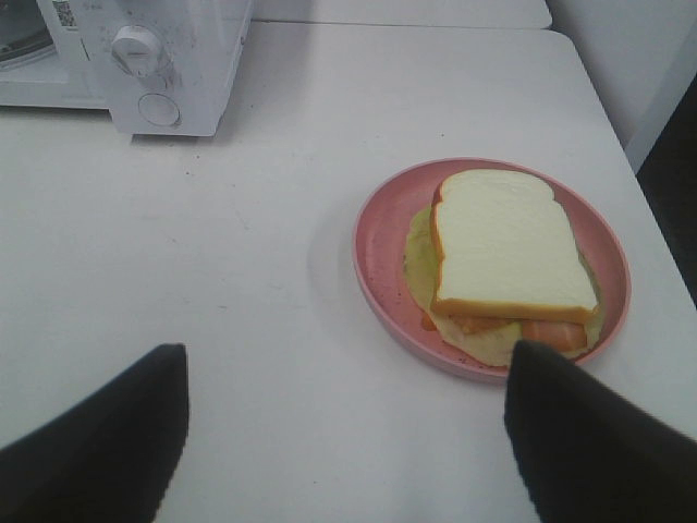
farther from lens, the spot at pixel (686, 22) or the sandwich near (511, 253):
spot at pixel (686, 22)
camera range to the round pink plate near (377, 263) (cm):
43.1
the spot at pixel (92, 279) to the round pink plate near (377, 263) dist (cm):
22.3
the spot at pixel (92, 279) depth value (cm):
42.6
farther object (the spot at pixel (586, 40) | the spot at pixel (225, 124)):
spot at pixel (586, 40)
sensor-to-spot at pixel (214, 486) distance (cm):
32.9
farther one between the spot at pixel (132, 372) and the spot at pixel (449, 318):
spot at pixel (449, 318)
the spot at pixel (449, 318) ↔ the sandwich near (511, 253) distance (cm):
6.5
